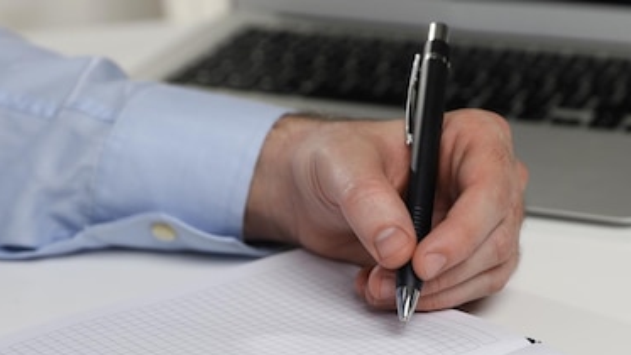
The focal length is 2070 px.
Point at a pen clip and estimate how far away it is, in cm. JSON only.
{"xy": [411, 100], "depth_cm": 87.3}
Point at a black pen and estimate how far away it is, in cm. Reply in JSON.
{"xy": [422, 151], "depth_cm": 86.2}
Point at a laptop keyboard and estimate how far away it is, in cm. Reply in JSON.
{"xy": [471, 78], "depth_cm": 112.0}
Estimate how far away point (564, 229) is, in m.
0.967
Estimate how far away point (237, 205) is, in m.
0.938
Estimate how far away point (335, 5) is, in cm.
121.6
